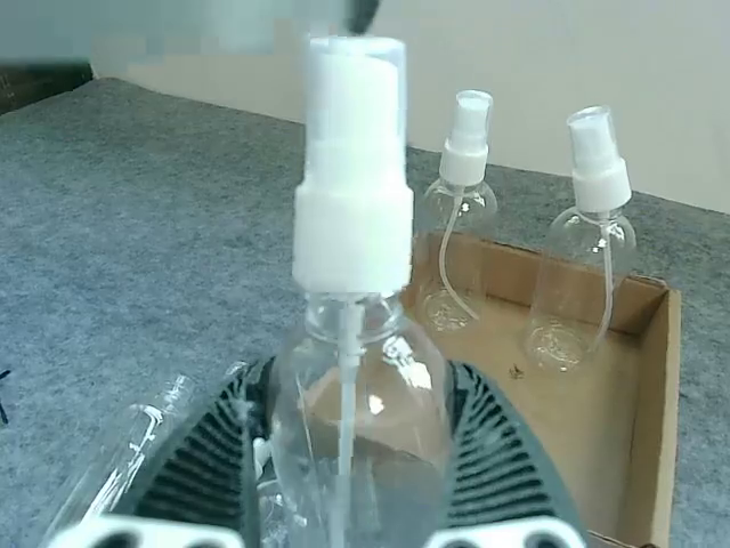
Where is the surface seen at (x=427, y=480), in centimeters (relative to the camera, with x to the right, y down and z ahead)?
(1.0, 4.2, 10.7)

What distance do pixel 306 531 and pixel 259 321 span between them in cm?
22.1

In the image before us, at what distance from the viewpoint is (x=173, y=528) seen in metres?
0.074

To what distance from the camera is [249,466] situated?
9.0cm

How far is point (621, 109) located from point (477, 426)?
14.80 inches

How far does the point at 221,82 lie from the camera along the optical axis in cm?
56.7

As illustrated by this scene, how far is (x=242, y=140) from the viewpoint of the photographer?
20.32 inches

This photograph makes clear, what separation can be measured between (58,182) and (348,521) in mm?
472

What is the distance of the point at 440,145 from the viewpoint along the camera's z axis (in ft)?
1.583

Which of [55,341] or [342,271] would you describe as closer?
[342,271]

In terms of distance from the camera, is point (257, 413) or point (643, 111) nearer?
point (257, 413)

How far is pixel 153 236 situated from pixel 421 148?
25.3 centimetres

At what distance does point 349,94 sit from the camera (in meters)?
0.085

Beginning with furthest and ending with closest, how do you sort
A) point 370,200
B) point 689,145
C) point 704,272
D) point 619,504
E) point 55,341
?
point 689,145
point 704,272
point 55,341
point 619,504
point 370,200

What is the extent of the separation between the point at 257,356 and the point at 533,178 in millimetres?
283

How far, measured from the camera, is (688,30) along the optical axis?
13.70 inches

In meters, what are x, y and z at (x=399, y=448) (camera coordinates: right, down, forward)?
(0.004, 0.035, 0.103)

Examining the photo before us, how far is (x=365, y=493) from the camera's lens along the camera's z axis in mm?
105

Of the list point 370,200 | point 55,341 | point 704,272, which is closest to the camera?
point 370,200

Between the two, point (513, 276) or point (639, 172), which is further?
point (639, 172)

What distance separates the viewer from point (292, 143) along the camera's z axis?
0.509 m

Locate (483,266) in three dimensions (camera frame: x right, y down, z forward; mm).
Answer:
(63, -5, 310)

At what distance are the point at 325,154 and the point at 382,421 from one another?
0.052m
